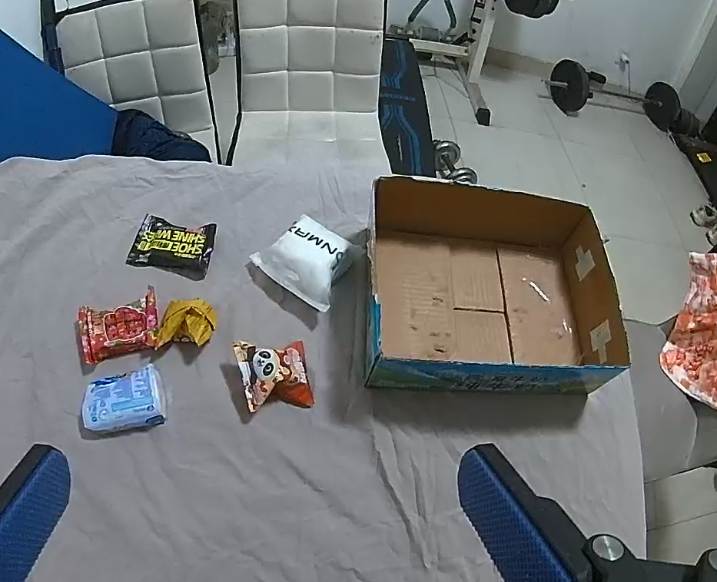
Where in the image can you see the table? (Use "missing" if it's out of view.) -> (184, 525)
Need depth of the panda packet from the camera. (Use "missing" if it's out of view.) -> 51.8 cm
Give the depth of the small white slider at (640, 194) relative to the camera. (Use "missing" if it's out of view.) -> missing
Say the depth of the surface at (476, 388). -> 57.5 cm
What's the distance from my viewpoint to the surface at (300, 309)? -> 61.4 cm
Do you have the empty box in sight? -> yes
